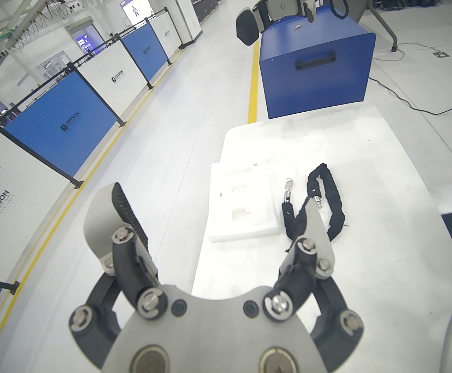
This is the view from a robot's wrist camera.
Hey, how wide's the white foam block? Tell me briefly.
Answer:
0.199 metres wide.
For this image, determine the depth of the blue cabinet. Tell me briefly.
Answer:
About 0.649 metres.
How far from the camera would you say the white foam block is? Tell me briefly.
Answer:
Depth: 0.525 metres.
